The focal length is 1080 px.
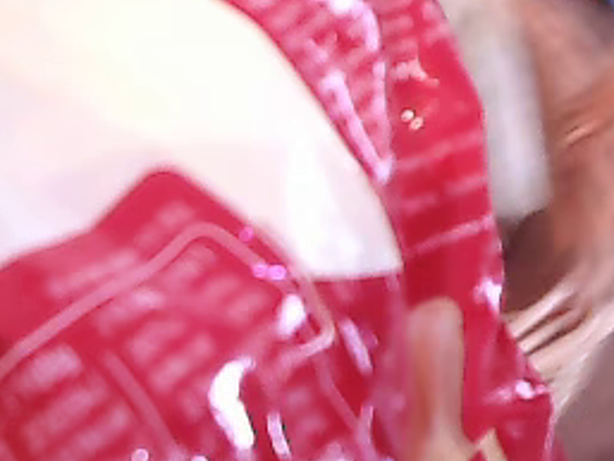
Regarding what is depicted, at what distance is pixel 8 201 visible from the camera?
8.3 cm

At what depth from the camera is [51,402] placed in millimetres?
78

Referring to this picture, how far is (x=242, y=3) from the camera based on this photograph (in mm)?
98

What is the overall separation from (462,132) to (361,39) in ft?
0.067

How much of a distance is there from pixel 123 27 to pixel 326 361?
0.110 ft

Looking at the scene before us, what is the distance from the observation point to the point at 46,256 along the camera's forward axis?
82 millimetres

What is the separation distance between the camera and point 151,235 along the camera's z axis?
0.086 m

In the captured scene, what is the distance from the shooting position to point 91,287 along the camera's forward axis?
0.082 meters

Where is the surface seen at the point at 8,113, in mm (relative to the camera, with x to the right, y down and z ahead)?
(-24, -9, 87)

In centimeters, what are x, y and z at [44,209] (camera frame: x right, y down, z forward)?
(-2.1, -0.2, 8.4)

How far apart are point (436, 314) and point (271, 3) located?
42 mm

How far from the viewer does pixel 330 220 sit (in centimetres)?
9.7

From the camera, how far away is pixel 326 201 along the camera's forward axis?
9.7cm

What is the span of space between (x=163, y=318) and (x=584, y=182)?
255mm

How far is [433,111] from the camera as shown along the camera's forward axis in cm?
11.8

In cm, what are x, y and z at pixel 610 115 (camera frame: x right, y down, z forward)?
(9.1, -3.4, 33.9)
